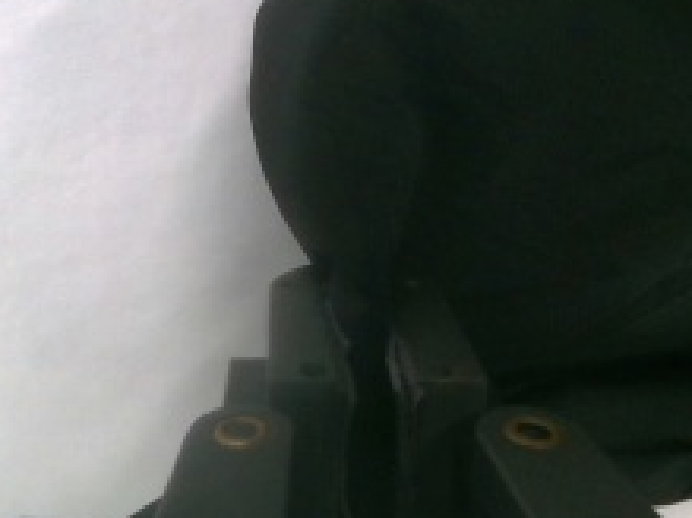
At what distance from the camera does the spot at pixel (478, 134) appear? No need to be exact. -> ~15 centimetres
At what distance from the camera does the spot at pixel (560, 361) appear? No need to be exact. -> ~17 centimetres
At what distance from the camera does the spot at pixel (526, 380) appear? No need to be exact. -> ~16 centimetres
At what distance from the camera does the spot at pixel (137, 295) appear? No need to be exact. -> ~14 centimetres
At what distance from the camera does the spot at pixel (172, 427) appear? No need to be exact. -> ~14 centimetres
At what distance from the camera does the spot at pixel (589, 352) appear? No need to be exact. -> ~17 centimetres
